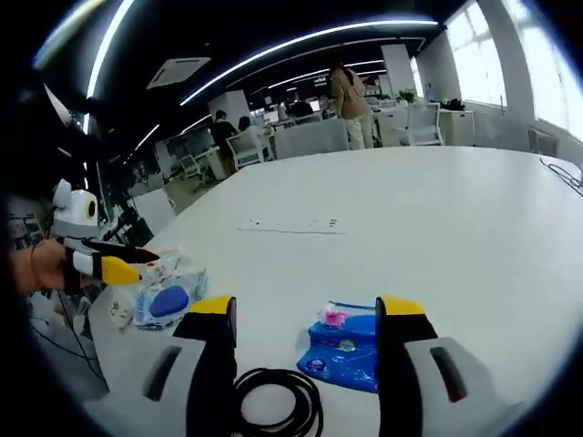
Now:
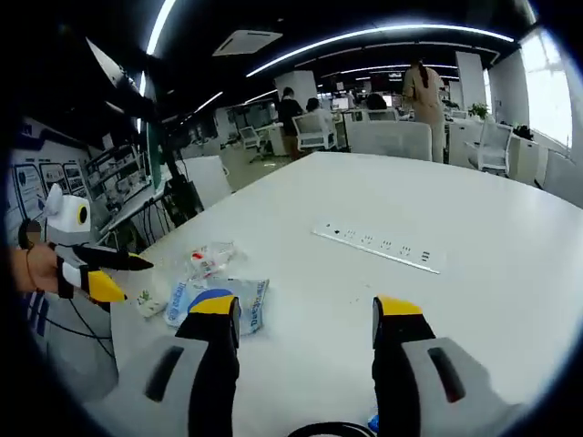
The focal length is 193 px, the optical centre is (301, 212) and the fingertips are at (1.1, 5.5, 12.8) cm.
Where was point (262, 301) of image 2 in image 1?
[204, 287]
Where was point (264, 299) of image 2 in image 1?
[205, 285]
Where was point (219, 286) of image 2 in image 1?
[171, 284]
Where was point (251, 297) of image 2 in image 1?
[195, 284]
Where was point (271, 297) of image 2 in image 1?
[209, 282]
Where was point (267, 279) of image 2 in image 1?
[204, 267]
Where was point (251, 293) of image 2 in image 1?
[195, 283]
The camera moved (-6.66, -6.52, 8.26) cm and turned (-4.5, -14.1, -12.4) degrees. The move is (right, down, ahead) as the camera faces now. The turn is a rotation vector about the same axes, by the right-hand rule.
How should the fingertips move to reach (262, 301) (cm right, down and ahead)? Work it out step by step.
In image 1: (204, 287)
Lens distortion: significant, but it mostly cancels in the depth
Corrected for the turn = (204, 287) rotated by (4.5, 14.1, 12.4) degrees = (249, 249)
Shift in y = 249 - 301 = -52 px
Pixels from centre = 249 - 212 = 37 px
Depth = (focal length · move down - pixels from centre · move ahead) / shift = (193 · (-6.52) - 37 · 8.26) / (-52) = (-1258.36 - 305.62) / (-52) = -1563.98 / (-52) = 30.1 cm
Right of the camera ≈ -6.7 cm
Down from the camera ≈ 15.3 cm
From the fingertips = (right, down, depth) - fingertips = (-6.7, 15.3, 30.1) - (1.1, 5.5, 12.8) = (-7.8, 9.8, 17.3) cm
If I closed now, would that point be between the fingertips? no
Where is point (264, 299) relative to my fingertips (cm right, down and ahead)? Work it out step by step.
In image 1: (205, 285)
Lens distortion: significant, but it mostly cancels in the depth
Corrected for the turn = (205, 285) rotated by (4.5, 14.1, 12.4) degrees = (250, 248)
Shift in y = 248 - 299 = -51 px
Pixels from centre = 248 - 212 = 36 px
Depth = (focal length · move down - pixels from centre · move ahead) / shift = (193 · (-6.52) - 36 · 8.26) / (-51) = (-1258.36 - 297.36) / (-51) = -1555.72 / (-51) = 30.5 cm
Right of the camera ≈ -6.4 cm
Down from the camera ≈ 15.2 cm
From the fingertips = (right, down, depth) - fingertips = (-6.4, 15.2, 30.5) - (1.1, 5.5, 12.8) = (-7.5, 9.7, 17.7) cm
If I closed now, would that point be between the fingertips? no
